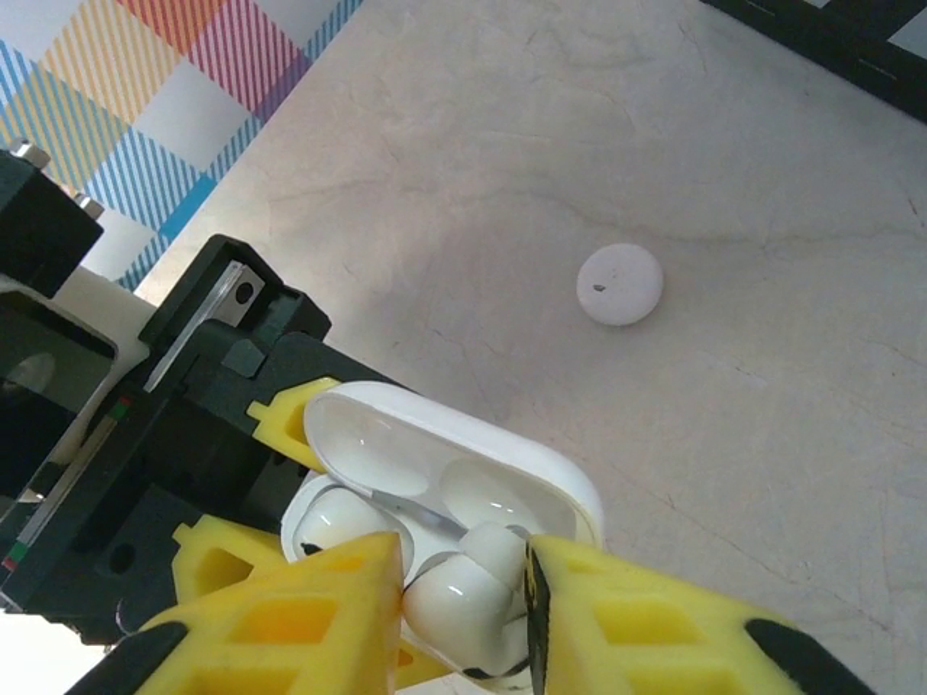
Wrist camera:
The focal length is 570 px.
Q1. Using the camera axes x right, y down, z forward, what are the x, y, z coordinates of the white disc in cm?
A1. (9.3, -3.8, 32.7)

